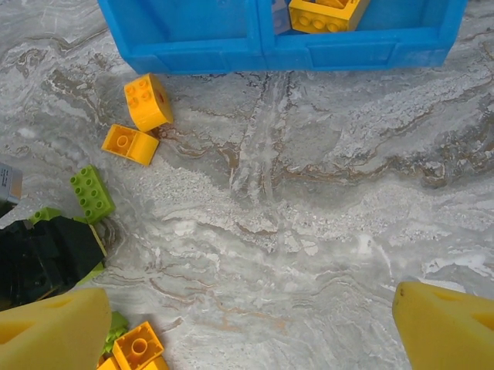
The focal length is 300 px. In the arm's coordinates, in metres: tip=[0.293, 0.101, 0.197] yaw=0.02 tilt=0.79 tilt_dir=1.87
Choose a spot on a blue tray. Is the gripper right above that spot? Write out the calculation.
Blue tray: pixel (192, 58)
Where the gripper would land: (308, 287)
Gap right in the image ≈ -0.090 m
Gap up in the image ≈ 0.213 m
Image right, in the arm's axes = (cos(yaw), sin(yaw)) = (cos(0.02), sin(0.02)) = (1.000, 0.020)
Image up, in the arm's axes = (-sin(yaw), cos(yaw)) = (-0.020, 1.000)
Move = gap right * image right + gap up * image up = -0.090 * (1.000, 0.020) + 0.213 * (-0.020, 1.000) = (-0.094, 0.211) m
Target = tip + move = (0.293, 0.101) + (-0.094, 0.211) = (0.199, 0.312) m
Distance to move = sqrt((-0.094)^2 + 0.211^2) = 0.231 m
Lined up (within 0.02 m)? 0.231 >= 0.02, so no
